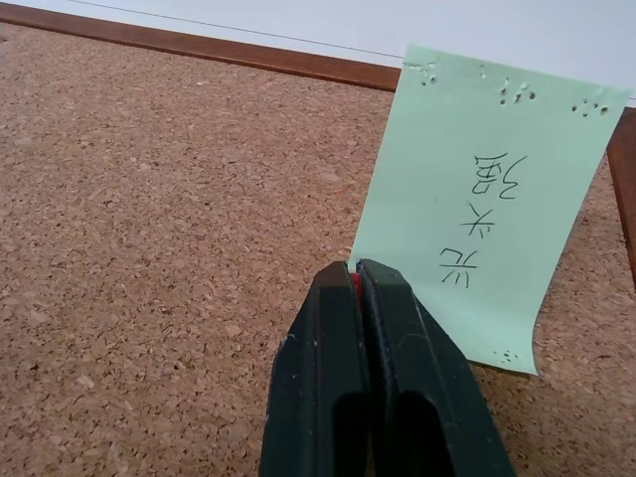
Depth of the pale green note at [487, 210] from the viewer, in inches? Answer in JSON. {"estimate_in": 3.7}
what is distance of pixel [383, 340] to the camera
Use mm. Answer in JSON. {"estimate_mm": 69}
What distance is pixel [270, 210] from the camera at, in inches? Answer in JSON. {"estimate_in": 5.0}
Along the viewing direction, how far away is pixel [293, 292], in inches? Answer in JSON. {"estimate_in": 4.2}
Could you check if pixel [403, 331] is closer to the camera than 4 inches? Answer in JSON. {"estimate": true}
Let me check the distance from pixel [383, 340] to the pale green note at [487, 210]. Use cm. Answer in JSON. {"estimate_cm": 4.6}
